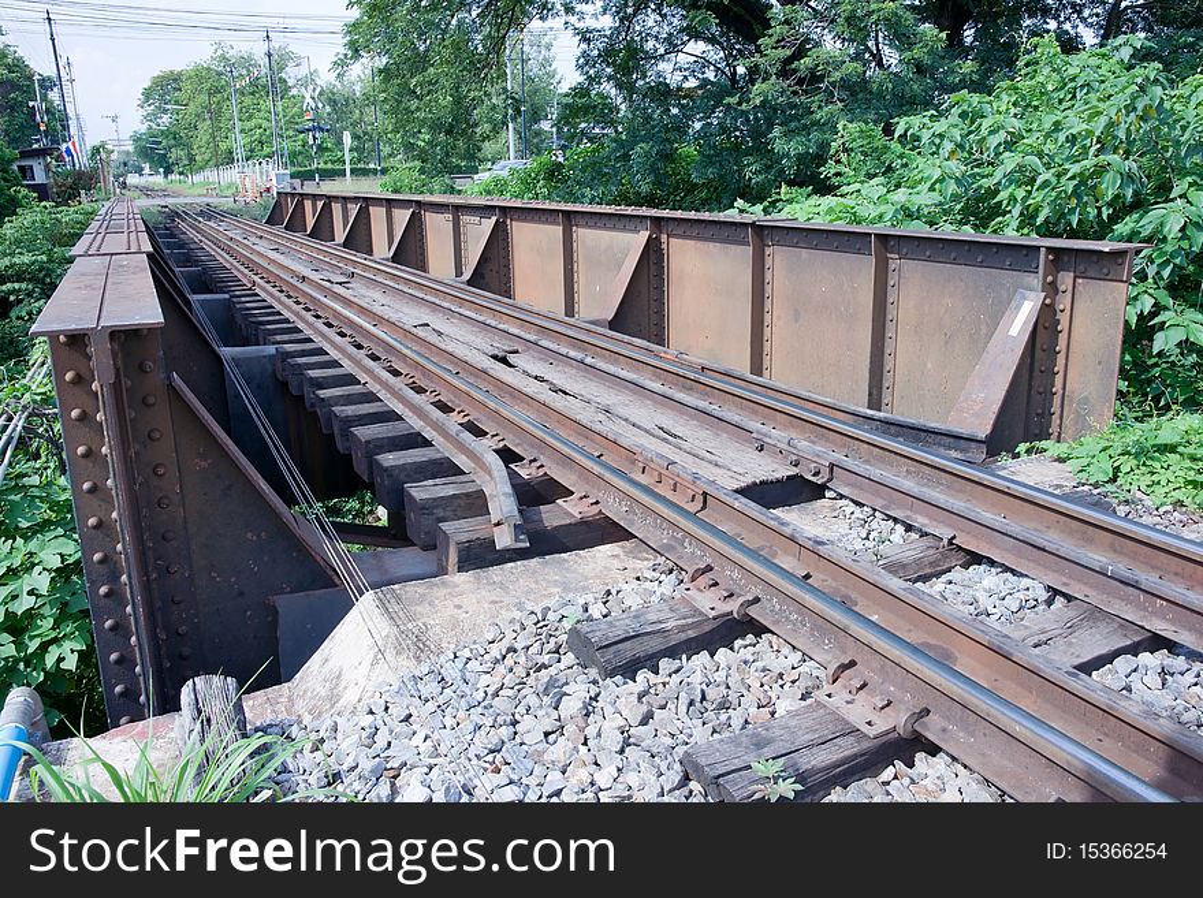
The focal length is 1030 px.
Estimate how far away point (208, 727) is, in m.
3.143
